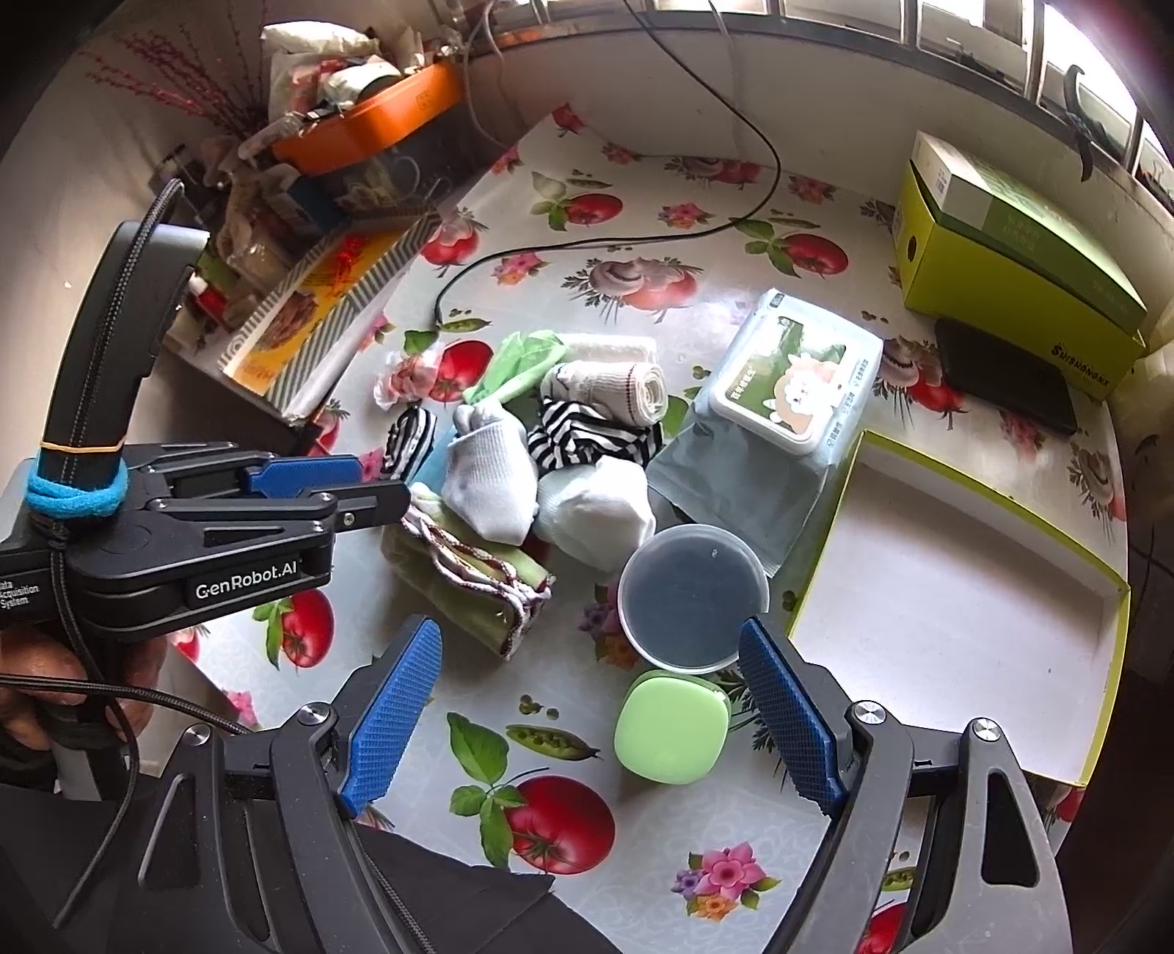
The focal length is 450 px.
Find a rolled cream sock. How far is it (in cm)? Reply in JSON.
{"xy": [624, 386], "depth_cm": 26.2}
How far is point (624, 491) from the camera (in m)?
0.231
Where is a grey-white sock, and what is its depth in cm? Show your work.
Location: (489, 478)
Edges: (482, 536), (504, 409)
Size in pixels = sqrt((504 - 482)**2 + (536 - 409)**2) = 129 px
True size ~ 7.5 cm
Depth = focal length * true size / size in pixels = 450 * 7.5 / 129 = 26.2 cm
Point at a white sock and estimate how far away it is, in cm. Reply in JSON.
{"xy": [595, 511], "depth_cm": 23.4}
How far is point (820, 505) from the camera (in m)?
0.238
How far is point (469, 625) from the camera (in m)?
0.251
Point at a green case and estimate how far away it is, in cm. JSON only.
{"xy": [672, 727], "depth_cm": 17.7}
